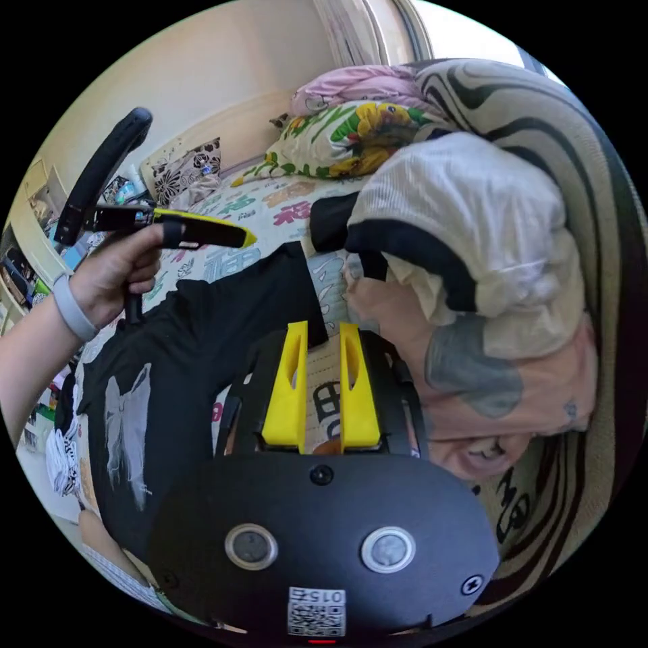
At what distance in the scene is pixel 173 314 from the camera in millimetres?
295

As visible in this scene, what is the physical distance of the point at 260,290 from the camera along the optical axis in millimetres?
278

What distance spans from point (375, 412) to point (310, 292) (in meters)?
0.22

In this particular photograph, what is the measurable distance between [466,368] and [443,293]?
0.05m

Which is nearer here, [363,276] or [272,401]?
[272,401]

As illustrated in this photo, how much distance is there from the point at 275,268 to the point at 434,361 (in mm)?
262

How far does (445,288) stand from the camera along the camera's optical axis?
9.1 centimetres

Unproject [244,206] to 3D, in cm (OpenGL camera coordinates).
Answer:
(-27.6, 42.6, -54.2)

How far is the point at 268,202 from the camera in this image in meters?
0.51

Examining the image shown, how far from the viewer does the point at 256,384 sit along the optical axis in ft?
0.25

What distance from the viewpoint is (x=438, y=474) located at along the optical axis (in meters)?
0.04

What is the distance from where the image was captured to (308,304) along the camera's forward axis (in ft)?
0.83

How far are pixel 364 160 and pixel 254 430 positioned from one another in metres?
0.73

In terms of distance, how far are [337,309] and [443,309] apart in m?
0.16

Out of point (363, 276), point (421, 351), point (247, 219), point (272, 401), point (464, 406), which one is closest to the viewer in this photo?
point (272, 401)

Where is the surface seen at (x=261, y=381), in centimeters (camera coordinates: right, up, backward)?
(-2.7, -2.3, -7.9)

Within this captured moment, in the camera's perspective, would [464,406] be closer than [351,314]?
Yes

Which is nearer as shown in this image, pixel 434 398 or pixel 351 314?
pixel 434 398

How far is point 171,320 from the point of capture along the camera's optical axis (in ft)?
0.96

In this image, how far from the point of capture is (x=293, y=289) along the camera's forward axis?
10.63 inches

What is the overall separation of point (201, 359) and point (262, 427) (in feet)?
0.77

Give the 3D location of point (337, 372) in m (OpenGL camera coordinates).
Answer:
(0.015, -0.047, -0.203)

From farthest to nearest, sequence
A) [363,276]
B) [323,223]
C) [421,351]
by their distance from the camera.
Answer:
[323,223] → [363,276] → [421,351]
